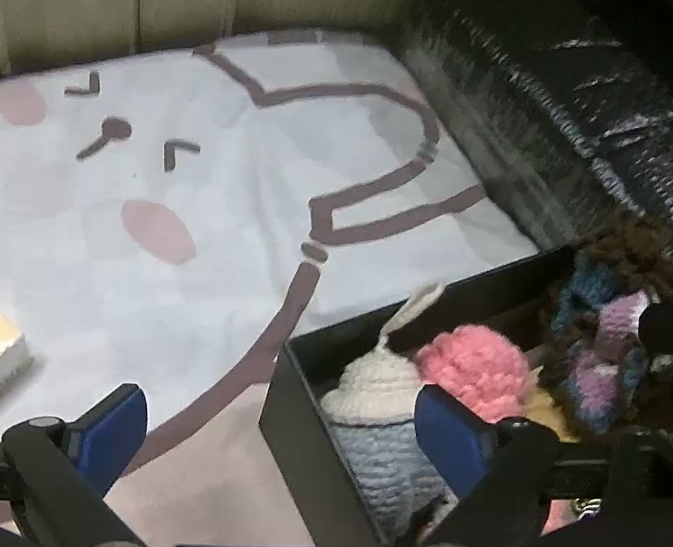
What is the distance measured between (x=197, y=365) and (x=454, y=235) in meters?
0.171

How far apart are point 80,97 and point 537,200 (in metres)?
0.293

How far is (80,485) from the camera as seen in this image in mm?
72

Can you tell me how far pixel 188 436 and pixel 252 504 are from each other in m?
0.041

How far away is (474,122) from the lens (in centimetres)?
34.1

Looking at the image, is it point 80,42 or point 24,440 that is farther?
point 80,42

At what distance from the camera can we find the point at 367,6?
0.356 meters

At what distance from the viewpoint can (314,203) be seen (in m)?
0.313

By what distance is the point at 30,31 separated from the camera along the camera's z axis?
30.3cm

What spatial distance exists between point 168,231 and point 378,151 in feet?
0.476

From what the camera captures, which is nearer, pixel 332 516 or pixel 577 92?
pixel 332 516

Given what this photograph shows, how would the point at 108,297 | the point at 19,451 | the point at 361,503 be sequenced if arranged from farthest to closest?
1. the point at 108,297
2. the point at 361,503
3. the point at 19,451

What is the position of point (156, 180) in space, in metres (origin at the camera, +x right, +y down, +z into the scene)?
(-0.101, -0.052, 0.295)

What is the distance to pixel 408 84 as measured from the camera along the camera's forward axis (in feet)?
1.286

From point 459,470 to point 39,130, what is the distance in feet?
0.998

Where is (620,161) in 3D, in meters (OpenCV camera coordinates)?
(0.162, -0.060, 0.278)

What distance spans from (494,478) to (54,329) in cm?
21.9

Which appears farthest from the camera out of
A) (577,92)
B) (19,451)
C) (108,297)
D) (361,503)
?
(577,92)

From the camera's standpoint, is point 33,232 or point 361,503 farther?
point 33,232

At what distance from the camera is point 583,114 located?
290 mm

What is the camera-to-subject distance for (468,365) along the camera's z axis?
0.712ft

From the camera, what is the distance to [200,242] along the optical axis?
28.1 cm

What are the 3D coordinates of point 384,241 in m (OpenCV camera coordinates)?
(0.027, -0.018, 0.311)
